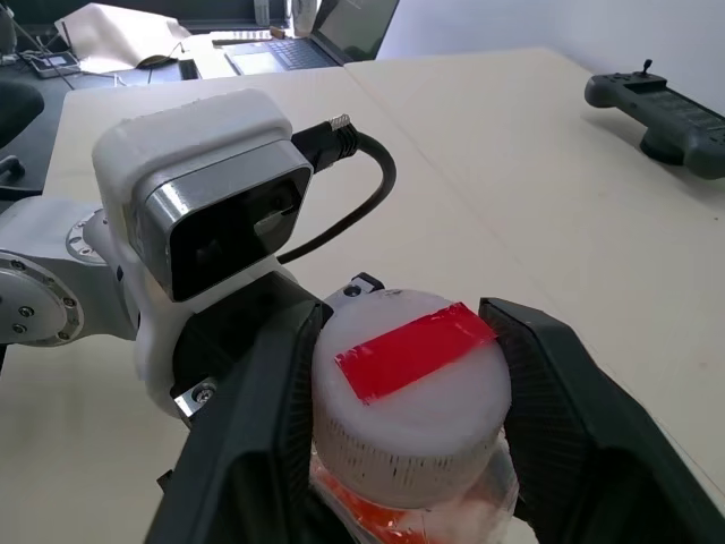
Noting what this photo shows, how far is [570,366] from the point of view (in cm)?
7.0

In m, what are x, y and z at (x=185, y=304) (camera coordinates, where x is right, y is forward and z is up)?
(-0.054, 0.139, -0.010)

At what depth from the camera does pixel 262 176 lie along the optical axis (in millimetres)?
109

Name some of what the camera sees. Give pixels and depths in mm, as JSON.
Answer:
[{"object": "cap", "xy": [409, 390], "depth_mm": 79}]

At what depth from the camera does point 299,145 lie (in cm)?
14.0

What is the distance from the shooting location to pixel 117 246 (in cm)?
12.7

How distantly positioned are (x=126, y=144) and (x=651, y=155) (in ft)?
1.969

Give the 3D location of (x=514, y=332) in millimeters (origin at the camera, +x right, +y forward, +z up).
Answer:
(29, 83, -11)

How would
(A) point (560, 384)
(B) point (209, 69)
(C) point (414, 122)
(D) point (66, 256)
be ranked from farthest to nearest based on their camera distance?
(B) point (209, 69) → (C) point (414, 122) → (D) point (66, 256) → (A) point (560, 384)

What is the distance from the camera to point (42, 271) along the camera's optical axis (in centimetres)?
19.2

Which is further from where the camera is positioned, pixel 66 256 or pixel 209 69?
pixel 209 69

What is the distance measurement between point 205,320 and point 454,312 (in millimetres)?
85

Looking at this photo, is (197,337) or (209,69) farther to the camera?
(209,69)

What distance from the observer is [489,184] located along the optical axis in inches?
18.75

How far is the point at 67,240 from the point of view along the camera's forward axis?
0.196 meters

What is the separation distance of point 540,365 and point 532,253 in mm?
351

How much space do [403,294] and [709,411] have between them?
1.014 ft

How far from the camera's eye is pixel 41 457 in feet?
0.825
